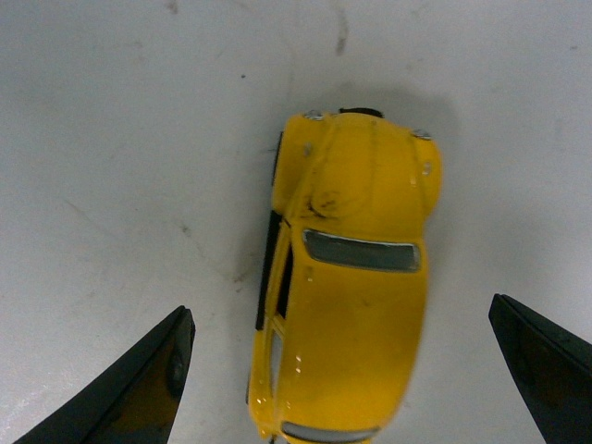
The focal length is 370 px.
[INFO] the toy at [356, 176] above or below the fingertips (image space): above
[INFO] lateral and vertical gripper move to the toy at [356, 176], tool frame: 1 centimetre right, 3 centimetres up
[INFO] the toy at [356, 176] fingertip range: 4 centimetres
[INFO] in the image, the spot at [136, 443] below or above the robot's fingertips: below
